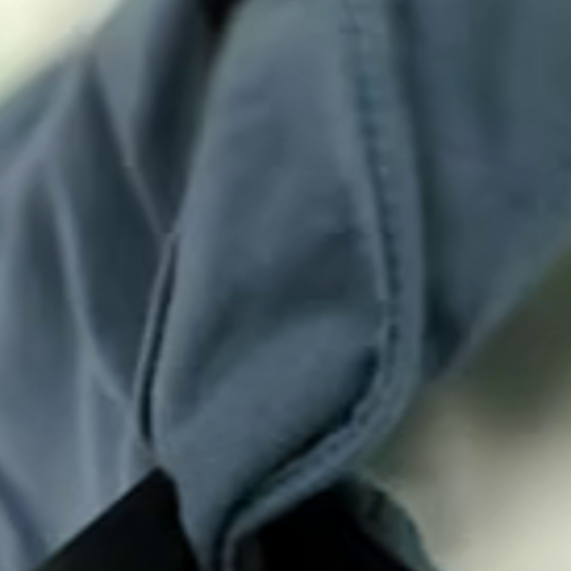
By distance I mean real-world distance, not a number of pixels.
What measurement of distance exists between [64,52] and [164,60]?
34mm

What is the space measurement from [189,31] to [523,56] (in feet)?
0.23

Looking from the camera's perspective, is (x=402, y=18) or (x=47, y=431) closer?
(x=402, y=18)

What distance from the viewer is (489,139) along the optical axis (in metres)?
0.17

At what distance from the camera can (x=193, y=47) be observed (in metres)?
0.20

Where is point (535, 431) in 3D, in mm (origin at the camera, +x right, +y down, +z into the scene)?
(44, 26, 175)

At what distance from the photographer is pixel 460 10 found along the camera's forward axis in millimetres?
169

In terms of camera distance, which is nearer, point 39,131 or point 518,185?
point 518,185

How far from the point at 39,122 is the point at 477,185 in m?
0.12

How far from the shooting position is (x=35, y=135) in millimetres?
236

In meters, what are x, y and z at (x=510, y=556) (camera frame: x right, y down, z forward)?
(0.041, 0.050, 0.181)

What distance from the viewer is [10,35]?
0.23 metres

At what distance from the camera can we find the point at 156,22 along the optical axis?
20.2cm

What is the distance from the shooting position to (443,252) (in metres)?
0.17

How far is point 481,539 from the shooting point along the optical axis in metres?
0.18

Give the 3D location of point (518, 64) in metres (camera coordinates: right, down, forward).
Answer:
(0.040, -0.038, 0.167)

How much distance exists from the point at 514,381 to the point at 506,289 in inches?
0.66

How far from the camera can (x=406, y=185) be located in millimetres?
173

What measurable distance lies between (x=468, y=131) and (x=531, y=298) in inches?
1.25
